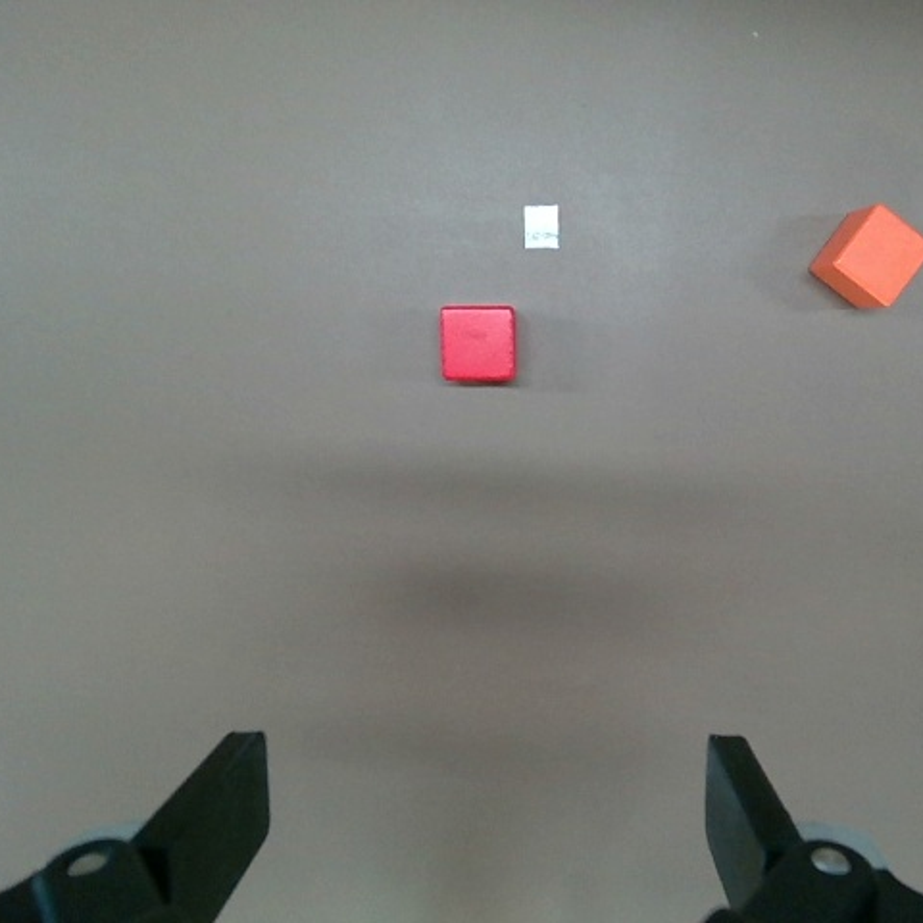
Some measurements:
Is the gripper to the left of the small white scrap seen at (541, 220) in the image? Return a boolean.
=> true
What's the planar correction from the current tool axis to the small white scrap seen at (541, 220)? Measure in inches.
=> right by 0.5 in and up by 8.2 in
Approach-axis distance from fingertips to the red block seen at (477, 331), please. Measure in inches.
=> 13.8 in
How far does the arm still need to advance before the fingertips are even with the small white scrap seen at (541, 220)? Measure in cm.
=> 38.9 cm
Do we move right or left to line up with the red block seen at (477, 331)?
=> left
